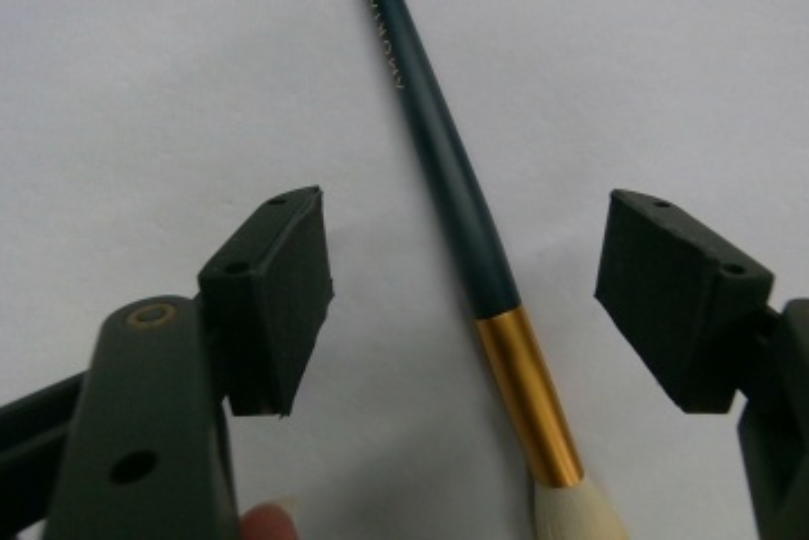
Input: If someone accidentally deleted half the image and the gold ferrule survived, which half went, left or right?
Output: left
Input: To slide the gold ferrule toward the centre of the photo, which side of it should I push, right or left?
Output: right
